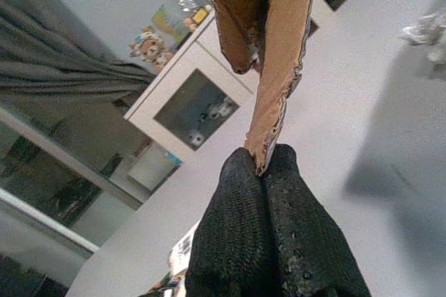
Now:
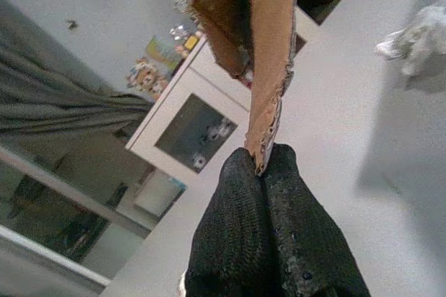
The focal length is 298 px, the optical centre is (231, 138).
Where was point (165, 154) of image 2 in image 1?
[164, 128]
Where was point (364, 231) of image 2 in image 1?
[367, 222]
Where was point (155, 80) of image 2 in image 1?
[160, 52]
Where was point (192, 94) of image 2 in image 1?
[196, 70]
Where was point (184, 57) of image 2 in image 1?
[191, 31]
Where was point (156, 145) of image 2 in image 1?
[155, 118]
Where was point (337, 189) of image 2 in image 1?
[341, 176]
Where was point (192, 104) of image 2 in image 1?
[196, 80]
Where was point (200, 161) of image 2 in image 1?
[198, 138]
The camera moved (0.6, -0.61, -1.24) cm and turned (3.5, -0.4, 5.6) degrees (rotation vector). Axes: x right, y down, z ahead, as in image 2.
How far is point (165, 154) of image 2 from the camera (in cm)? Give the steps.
In image 1: (164, 128)
Lens distortion: small
Without the rotation = (164, 128) rotated by (-3.5, 0.4, -5.6) degrees = (166, 153)
Shift in x = 166 - 165 = 1 px, too small to triangulate
Depth by eye ~ 106.4 cm
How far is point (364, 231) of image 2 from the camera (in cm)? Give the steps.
In image 1: (367, 222)
Lens distortion: small
Without the rotation = (367, 222) rotated by (-3.5, 0.4, -5.6) degrees = (381, 228)
Shift in x = 381 - 364 = 17 px
Pixels from centre = 381 - 231 = 150 px
Depth = (focal length * move right - pixels from centre * move ahead) / shift = (298 * 0.6 - 150 * (-1.24)) / 17 = (178.8 - (-186)) / 17 = 364.8 / 17 = 21.5 cm
